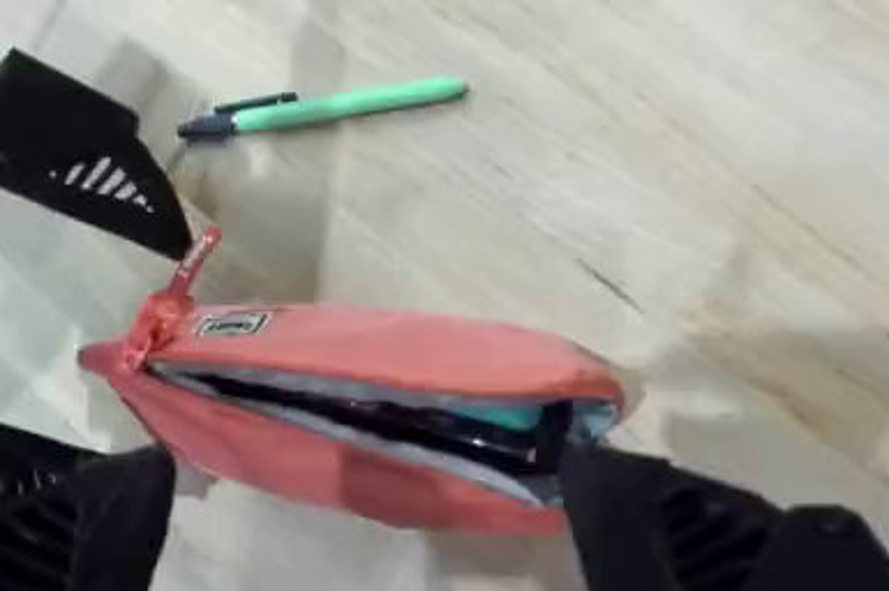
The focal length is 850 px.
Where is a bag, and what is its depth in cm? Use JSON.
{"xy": [400, 416], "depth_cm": 32.9}
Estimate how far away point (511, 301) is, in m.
0.38
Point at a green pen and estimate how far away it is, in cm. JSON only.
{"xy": [430, 91], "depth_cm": 38.2}
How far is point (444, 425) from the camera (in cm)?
32.9
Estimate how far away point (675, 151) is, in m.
0.36
